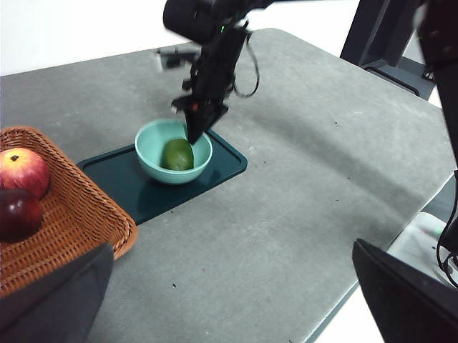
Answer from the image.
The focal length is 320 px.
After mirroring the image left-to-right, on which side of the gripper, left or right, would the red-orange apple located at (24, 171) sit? right
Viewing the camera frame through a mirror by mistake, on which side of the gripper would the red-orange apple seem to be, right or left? right
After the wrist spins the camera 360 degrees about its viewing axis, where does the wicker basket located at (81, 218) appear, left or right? left
